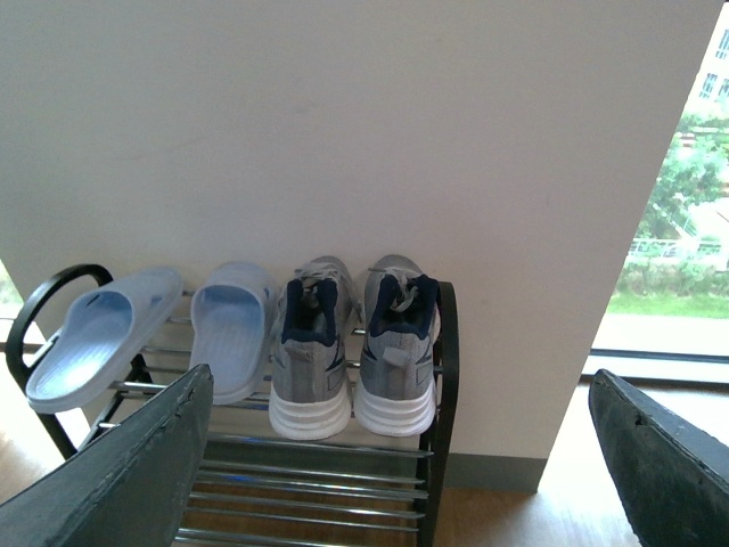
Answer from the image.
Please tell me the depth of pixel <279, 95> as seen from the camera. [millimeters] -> Looks like 491 millimeters.
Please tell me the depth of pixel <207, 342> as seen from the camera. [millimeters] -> Looks like 513 millimeters.
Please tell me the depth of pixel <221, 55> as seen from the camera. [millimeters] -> Looks like 475 millimeters.
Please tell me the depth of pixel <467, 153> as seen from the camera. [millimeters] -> Looks like 508 millimeters.
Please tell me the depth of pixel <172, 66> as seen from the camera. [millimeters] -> Looks like 485 millimeters.
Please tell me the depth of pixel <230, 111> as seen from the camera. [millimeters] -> Looks like 505 millimeters.
